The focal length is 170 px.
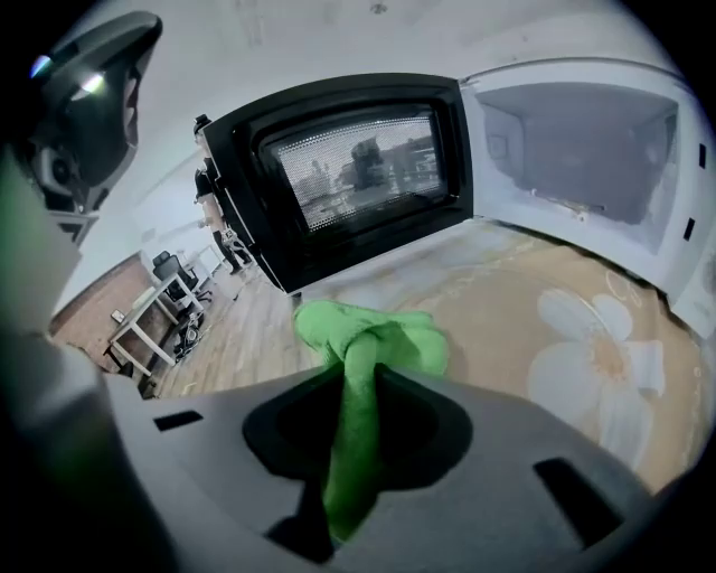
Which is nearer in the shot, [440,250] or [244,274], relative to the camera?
[440,250]

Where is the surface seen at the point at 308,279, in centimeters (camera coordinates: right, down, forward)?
(-7.0, -0.2, 22.6)

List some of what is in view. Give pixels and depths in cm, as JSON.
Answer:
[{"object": "plate", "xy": [503, 303], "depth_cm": 12.9}, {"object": "green cloth", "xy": [369, 337], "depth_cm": 10.9}]

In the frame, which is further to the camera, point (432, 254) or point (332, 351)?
point (432, 254)

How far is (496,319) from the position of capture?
121 millimetres

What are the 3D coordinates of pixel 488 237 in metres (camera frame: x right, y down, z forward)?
(0.203, -0.067, 0.220)

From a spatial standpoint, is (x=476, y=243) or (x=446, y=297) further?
(x=476, y=243)

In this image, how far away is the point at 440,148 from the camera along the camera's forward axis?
196 mm

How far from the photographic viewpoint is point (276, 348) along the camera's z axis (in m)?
1.166

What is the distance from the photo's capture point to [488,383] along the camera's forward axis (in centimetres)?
8.7

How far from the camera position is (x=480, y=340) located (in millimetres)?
112

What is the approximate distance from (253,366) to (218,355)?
593mm

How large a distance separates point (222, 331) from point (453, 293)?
7.360ft

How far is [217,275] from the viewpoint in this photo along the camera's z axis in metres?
3.309

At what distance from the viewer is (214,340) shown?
4.820ft

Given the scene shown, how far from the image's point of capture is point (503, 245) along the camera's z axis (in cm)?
19.5

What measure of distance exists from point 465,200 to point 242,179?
320 mm

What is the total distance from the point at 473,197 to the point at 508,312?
0.717ft
